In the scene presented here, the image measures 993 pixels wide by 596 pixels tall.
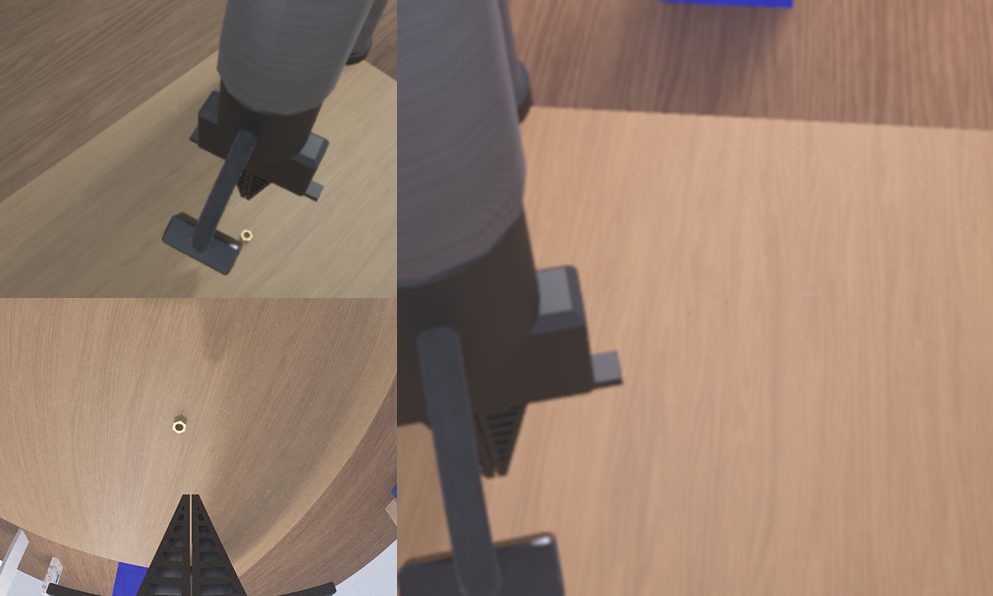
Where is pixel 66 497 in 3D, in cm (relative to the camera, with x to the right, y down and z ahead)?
(-20.7, 7.8, 27.3)

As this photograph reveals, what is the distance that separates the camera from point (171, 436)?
0.729 feet

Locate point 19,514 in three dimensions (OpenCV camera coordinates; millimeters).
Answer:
(-380, 142, 308)

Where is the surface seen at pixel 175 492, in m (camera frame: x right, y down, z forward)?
(-0.030, 0.060, 0.268)

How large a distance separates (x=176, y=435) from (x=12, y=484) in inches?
12.62

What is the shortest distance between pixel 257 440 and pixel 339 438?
0.392 ft

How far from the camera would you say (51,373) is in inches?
6.83

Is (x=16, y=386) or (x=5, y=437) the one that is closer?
(x=16, y=386)

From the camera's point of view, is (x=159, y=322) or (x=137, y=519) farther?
(x=137, y=519)

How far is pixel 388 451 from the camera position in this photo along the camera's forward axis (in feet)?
3.901

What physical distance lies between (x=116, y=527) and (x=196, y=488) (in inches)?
6.59

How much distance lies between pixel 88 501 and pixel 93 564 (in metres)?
2.384

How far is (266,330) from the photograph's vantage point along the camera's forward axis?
16.4cm

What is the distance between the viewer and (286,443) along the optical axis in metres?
0.232

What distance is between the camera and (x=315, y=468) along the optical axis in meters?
0.256

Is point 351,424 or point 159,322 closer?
point 159,322

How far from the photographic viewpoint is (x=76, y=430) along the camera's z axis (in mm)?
213

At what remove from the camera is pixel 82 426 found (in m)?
0.210

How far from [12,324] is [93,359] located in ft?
0.409

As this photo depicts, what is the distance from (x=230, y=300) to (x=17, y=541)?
2743mm

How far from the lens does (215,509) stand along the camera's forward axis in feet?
0.949
